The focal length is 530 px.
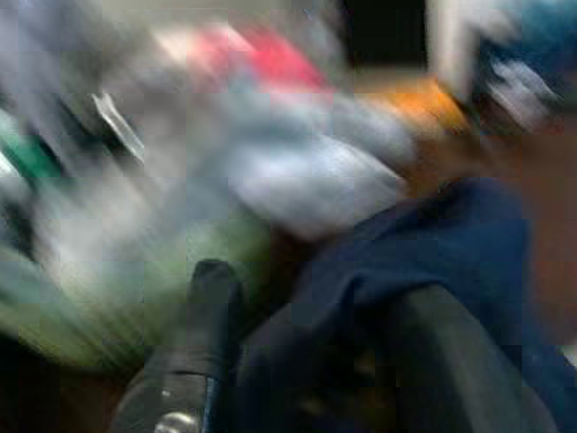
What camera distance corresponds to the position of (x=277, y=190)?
294 mm

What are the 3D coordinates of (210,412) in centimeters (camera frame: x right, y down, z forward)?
(-1.0, 2.5, 6.5)

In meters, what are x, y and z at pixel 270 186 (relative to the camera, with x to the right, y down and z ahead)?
(-0.010, -0.016, 0.295)

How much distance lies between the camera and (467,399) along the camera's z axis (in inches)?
2.73

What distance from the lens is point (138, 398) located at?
0.070m

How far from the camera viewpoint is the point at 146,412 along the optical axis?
67mm

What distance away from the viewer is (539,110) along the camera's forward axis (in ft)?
1.935

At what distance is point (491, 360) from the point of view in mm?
72

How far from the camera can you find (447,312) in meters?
0.083

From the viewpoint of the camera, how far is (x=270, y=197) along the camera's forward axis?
0.293 m

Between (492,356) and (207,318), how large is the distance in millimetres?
42

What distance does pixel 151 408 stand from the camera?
67 millimetres

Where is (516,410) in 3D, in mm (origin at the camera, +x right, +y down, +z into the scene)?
(28, 24, 64)
